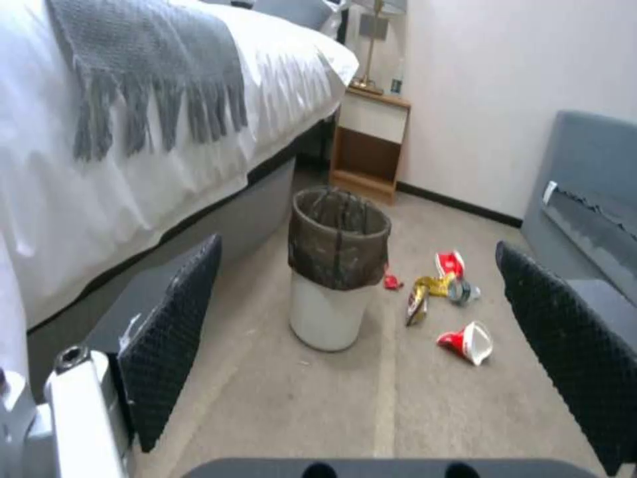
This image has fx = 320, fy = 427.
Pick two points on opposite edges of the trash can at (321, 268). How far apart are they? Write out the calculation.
True size ≈ 22.9 cm
Edges: (289, 265), (382, 275)
Apparent size = sqrt((382 - 289)^2 + (275 - 265)^2) = 94 px
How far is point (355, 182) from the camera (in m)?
1.891
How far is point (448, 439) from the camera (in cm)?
68.8
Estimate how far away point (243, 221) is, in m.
1.060
